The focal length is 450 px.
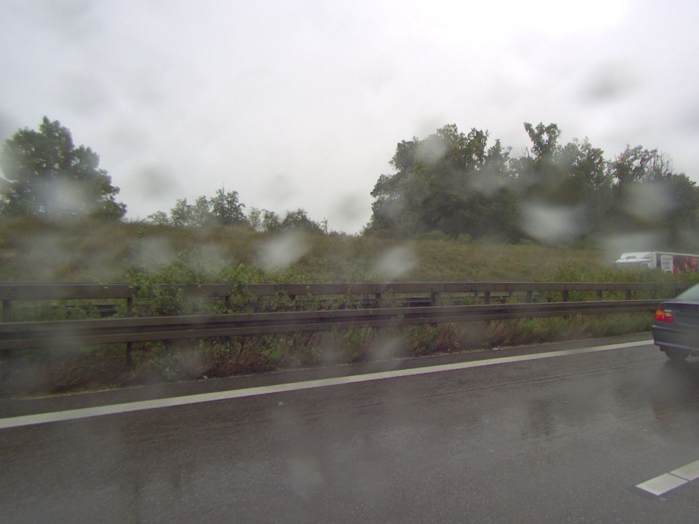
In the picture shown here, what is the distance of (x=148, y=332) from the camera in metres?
6.00

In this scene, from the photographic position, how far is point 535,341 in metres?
9.09

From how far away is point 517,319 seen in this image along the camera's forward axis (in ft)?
29.7

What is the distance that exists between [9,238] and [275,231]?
18.5 metres

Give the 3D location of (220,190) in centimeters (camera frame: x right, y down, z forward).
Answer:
(-1857, -985, 6568)

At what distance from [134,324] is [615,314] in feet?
34.5

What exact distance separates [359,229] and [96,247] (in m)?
24.6

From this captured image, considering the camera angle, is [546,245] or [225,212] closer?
[546,245]

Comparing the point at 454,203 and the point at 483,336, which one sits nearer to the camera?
the point at 483,336

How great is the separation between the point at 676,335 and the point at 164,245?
3150 centimetres

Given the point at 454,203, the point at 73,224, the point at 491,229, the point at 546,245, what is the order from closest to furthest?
the point at 73,224 → the point at 546,245 → the point at 454,203 → the point at 491,229

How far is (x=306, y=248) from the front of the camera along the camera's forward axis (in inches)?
1478

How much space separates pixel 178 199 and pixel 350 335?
114 feet

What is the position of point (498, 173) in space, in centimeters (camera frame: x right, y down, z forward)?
(2271, -1280, 6695)

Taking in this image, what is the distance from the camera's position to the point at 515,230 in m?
68.2

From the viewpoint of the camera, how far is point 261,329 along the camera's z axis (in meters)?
6.69

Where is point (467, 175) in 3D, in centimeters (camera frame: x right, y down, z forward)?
(1655, -1162, 6218)

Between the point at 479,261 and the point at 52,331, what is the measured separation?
4327 centimetres

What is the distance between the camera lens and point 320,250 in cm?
3841

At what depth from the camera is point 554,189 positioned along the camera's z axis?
75594mm

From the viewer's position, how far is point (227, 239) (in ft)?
118

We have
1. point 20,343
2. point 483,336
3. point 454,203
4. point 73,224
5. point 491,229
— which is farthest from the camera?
point 491,229

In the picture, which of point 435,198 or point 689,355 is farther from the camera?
point 435,198
